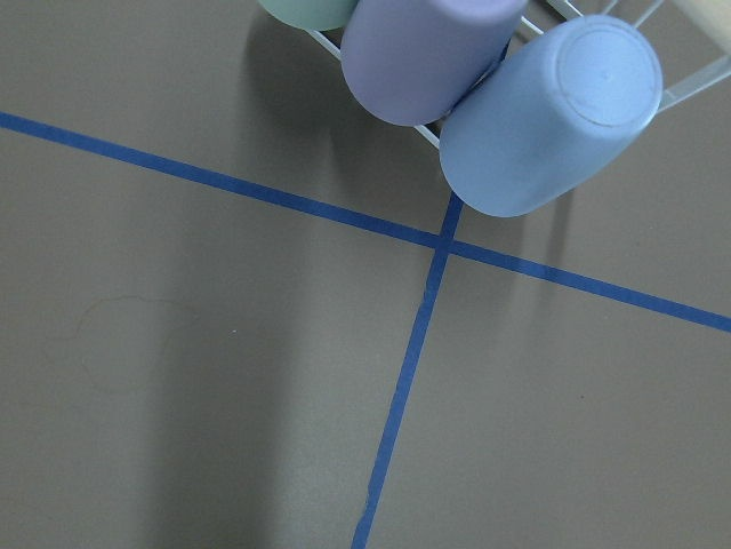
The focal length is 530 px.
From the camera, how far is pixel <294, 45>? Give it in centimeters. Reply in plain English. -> Looks like 36.0 cm.
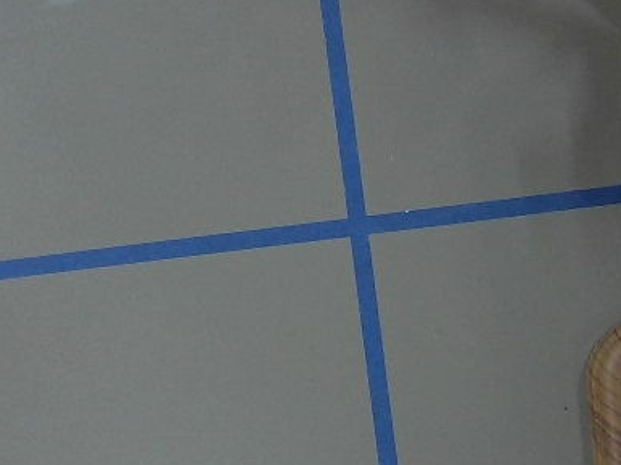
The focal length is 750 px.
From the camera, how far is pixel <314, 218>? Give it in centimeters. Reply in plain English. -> Looks like 40.1 cm.
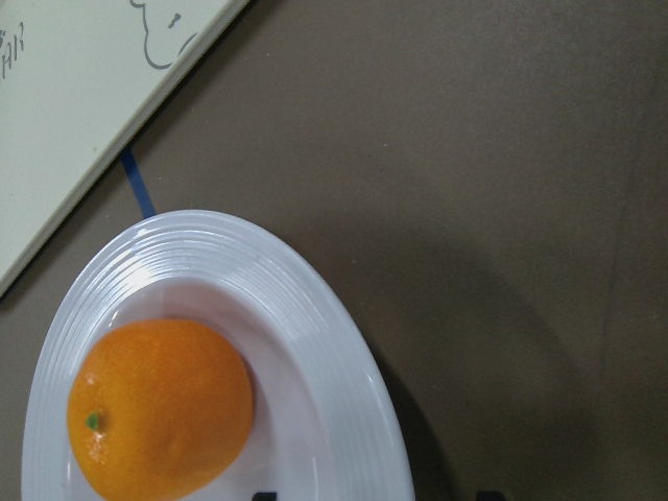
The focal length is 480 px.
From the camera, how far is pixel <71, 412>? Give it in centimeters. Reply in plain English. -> Looks like 18.1 cm.
